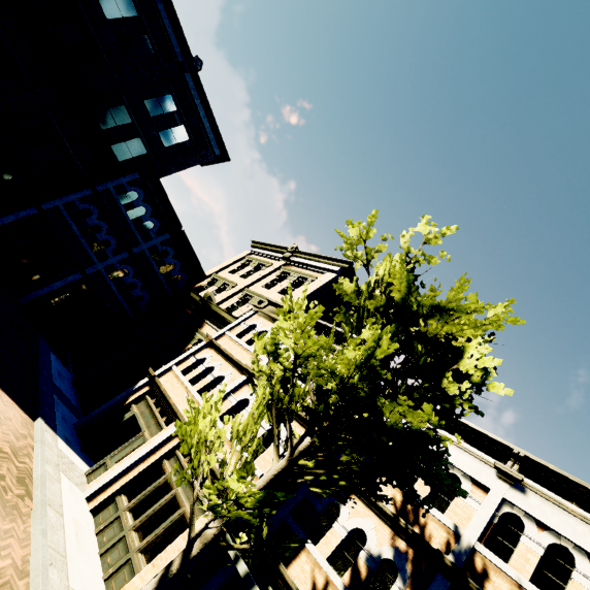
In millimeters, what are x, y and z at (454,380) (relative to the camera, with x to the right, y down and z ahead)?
(3134, 1675, 6333)

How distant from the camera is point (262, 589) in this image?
23.7 feet

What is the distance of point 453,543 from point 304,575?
12.2 ft

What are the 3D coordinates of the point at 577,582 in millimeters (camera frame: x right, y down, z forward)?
(5819, 5925, 6516)

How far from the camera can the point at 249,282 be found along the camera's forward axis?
72.0 ft

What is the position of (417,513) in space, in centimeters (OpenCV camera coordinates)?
(323, 575, 851)

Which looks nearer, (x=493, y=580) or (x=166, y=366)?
(x=493, y=580)

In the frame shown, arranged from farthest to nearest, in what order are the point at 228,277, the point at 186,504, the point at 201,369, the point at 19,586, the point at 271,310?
the point at 228,277 > the point at 271,310 > the point at 201,369 > the point at 186,504 > the point at 19,586

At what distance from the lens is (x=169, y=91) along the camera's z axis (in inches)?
839

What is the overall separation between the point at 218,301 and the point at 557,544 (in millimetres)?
18024

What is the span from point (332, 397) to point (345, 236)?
4.38 metres

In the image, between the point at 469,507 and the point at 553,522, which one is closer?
the point at 553,522

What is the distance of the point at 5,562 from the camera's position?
5.95 meters

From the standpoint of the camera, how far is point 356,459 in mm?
6284

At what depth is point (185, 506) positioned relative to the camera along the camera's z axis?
9.09 m

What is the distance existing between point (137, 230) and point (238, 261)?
751 centimetres

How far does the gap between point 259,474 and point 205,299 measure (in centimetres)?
1296

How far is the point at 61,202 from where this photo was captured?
742 inches

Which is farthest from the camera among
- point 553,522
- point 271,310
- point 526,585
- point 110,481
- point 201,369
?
point 271,310

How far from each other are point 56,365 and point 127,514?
10.4 metres

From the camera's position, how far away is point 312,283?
19057mm

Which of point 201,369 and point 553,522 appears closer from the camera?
point 553,522

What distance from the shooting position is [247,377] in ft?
41.4
